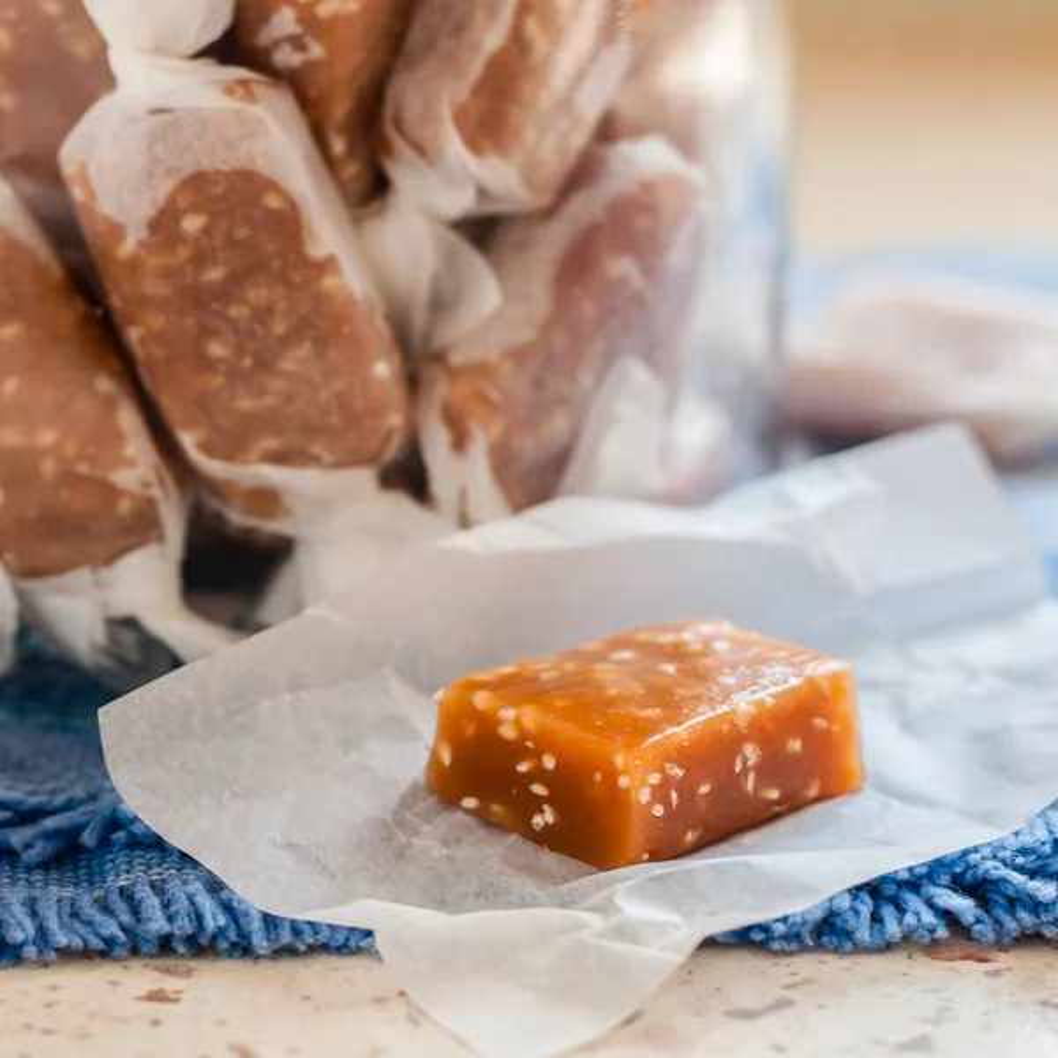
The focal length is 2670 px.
The breadth of the wrapped toffee candy at pixel column 568, row 332 is about 0.7 inches.
Measured end to end, the caramel candy square is approximately 1.2 inches.
